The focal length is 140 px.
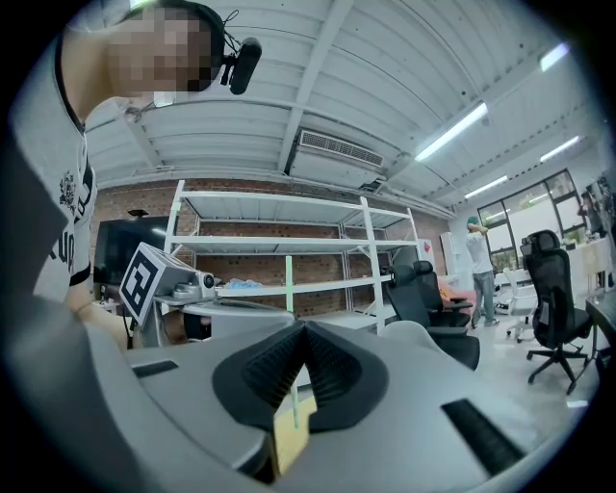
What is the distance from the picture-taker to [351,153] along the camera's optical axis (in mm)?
1604

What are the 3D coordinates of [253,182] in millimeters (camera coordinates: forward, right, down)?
(1861, -757, -863)

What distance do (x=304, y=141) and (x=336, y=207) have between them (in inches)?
32.38

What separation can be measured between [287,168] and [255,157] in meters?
0.493

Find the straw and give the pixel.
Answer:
[289, 274]

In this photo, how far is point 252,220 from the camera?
1.666 meters

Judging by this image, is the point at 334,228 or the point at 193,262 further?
the point at 334,228

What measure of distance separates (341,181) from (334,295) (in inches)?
65.68

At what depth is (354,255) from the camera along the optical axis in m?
2.067

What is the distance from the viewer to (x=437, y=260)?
2916mm

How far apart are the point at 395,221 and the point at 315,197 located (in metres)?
1.296

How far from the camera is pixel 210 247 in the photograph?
127.0cm

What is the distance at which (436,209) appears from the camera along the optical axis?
9.695 ft

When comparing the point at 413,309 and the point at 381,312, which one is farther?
the point at 381,312

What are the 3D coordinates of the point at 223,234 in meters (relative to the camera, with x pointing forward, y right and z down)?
(1.579, -0.999, -0.119)

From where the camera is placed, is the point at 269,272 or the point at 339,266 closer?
the point at 269,272

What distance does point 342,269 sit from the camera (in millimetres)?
1981

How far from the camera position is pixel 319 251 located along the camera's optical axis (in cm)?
184.7
